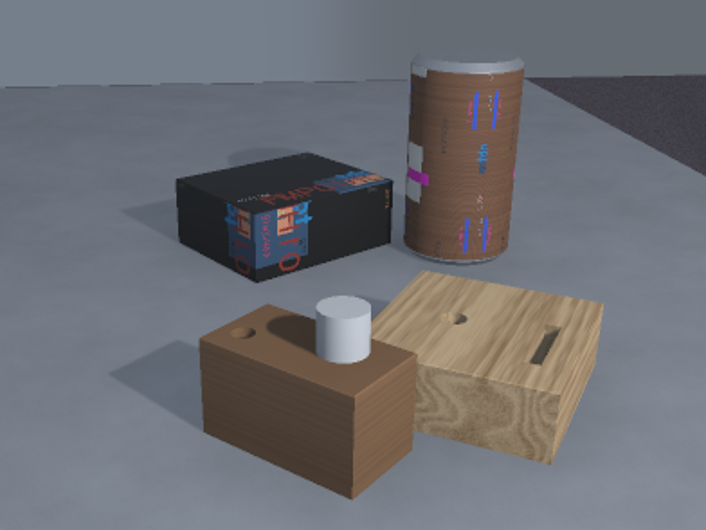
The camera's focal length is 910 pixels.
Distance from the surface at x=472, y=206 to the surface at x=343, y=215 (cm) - 7.9 centimeters
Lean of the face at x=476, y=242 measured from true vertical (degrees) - 0 degrees
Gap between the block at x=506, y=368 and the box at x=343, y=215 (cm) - 10.0 centimeters
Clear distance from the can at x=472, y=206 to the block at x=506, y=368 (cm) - 8.8 centimeters
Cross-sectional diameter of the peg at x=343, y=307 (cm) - 2.1 centimeters
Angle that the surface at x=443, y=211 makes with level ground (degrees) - 90 degrees
